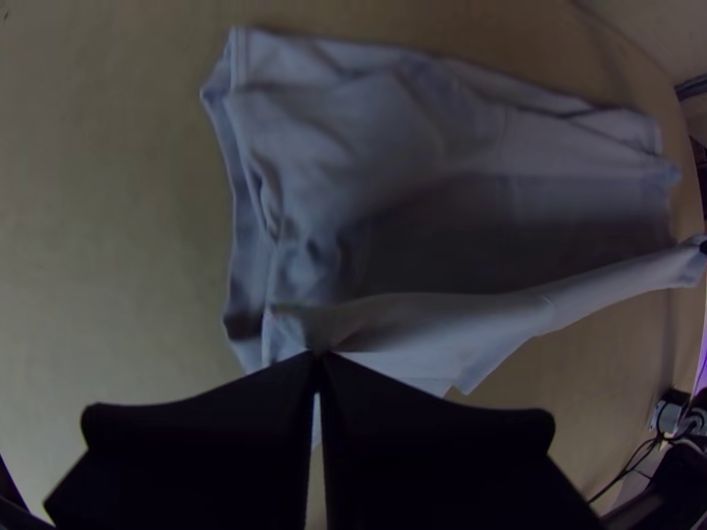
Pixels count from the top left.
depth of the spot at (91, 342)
about 7.1 inches
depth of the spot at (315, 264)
about 8.6 inches
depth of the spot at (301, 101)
about 8.2 inches
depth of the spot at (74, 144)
about 6.9 inches
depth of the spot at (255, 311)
about 8.3 inches
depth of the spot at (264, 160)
about 7.9 inches
